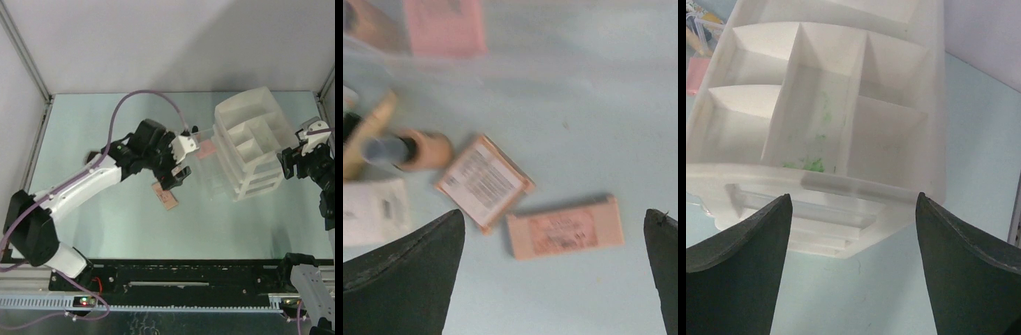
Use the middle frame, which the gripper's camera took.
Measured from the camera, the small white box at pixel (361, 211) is 0.277 meters away.
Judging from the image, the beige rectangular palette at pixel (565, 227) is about 0.106 meters long.
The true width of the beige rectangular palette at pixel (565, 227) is 0.046 meters.
